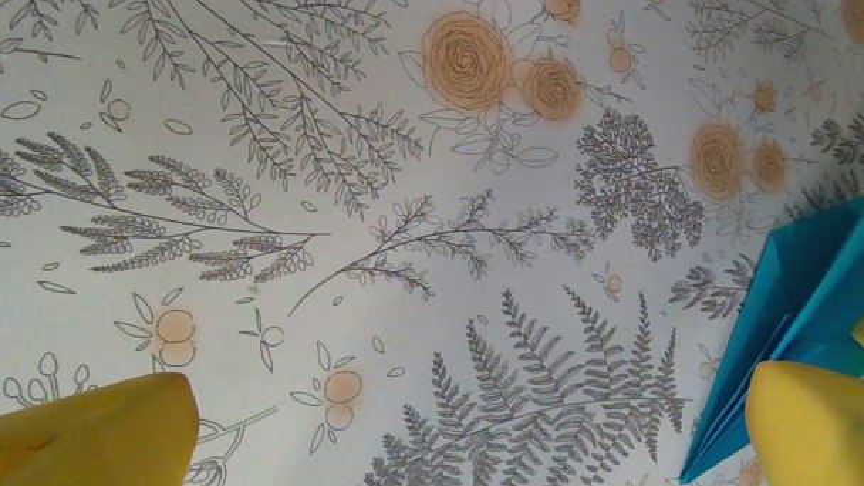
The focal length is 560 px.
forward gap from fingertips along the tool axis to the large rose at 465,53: 15 centimetres
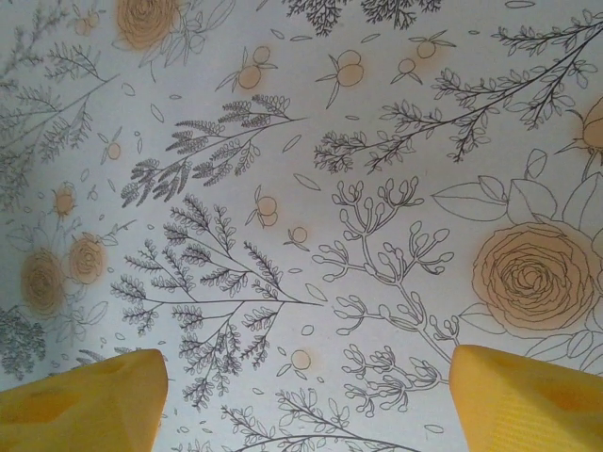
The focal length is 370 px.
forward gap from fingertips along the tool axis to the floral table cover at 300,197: 8 centimetres
